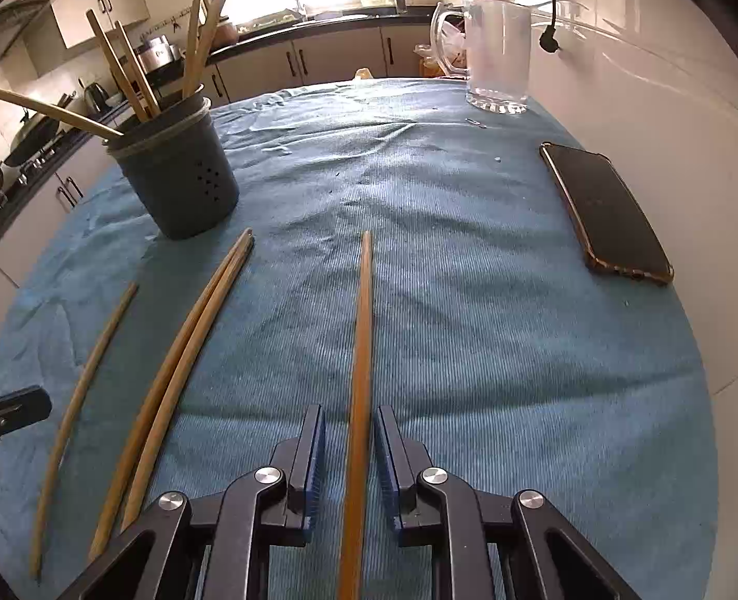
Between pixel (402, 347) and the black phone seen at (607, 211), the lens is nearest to pixel (402, 347).
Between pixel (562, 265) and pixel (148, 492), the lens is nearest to pixel (148, 492).
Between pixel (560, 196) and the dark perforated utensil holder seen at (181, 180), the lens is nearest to the dark perforated utensil holder seen at (181, 180).
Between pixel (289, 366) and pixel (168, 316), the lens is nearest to pixel (289, 366).
